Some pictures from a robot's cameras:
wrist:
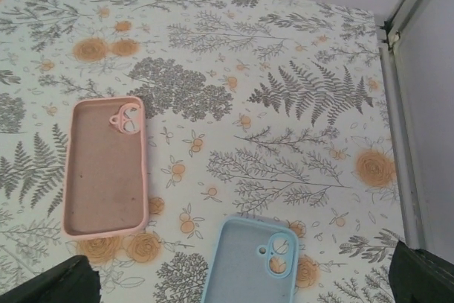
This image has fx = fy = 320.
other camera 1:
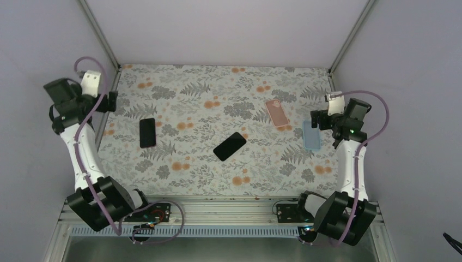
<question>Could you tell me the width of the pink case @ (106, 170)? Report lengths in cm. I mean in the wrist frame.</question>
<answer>about 8 cm</answer>
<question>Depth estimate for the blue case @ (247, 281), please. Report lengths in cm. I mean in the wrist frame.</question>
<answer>about 28 cm</answer>
